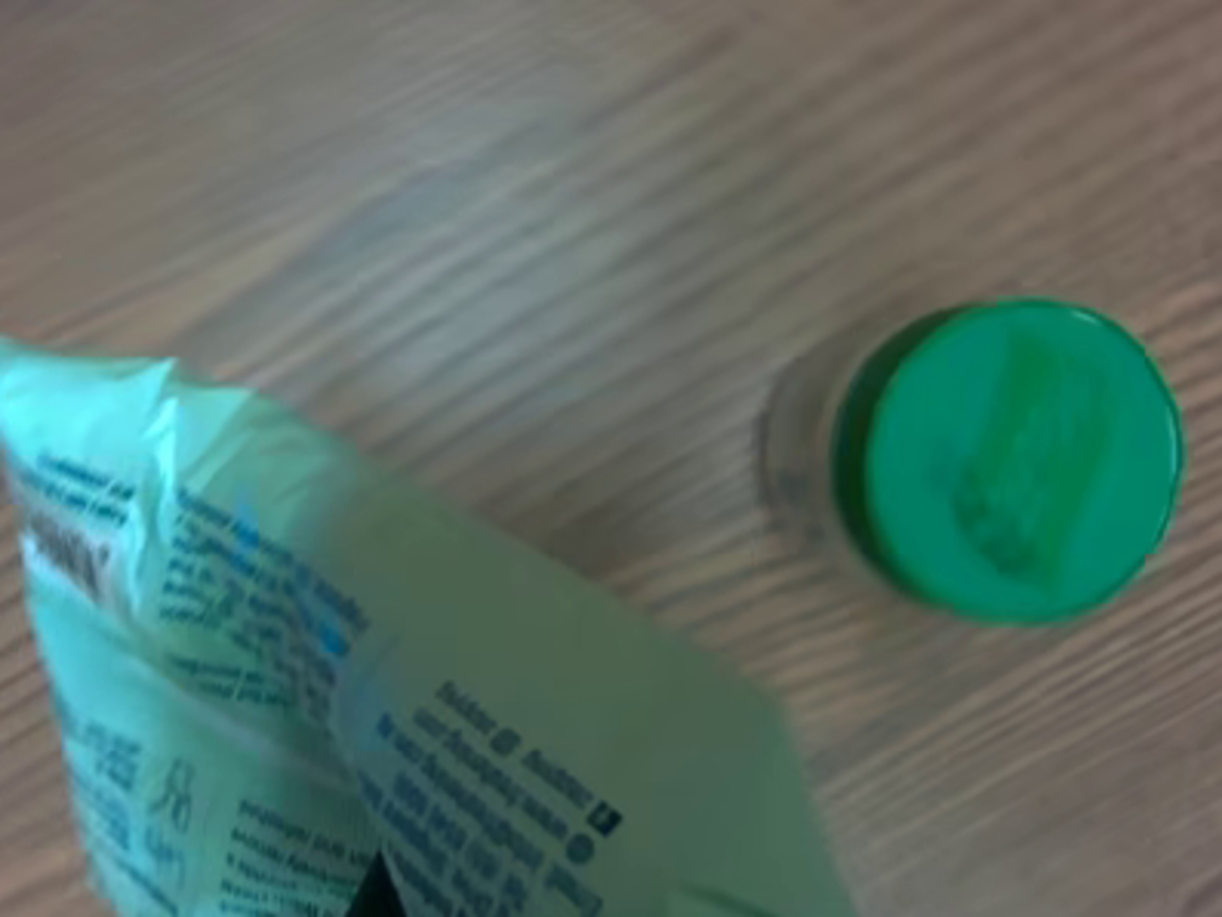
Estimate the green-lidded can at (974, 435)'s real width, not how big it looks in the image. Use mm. Width-wise, the green-lidded can at (974, 435) comes in at 61mm.
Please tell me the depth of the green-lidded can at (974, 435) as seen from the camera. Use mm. The green-lidded can at (974, 435) has a depth from the camera of 195mm.
